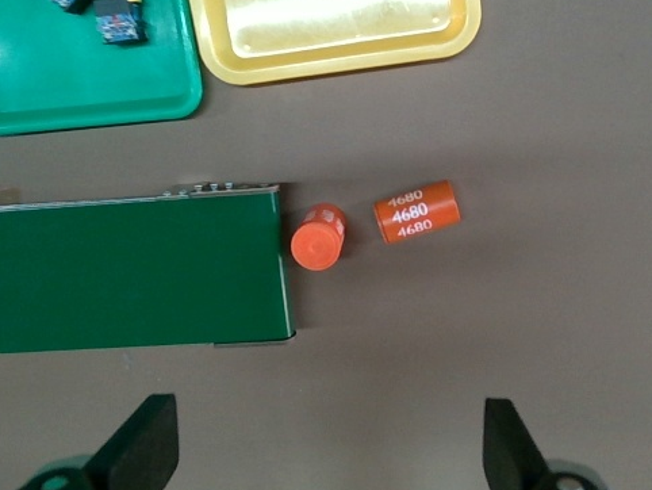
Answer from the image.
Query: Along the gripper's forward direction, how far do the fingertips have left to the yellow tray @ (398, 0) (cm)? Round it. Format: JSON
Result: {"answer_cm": 37}
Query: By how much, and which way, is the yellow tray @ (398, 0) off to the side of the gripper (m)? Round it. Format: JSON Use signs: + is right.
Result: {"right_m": 0.04}
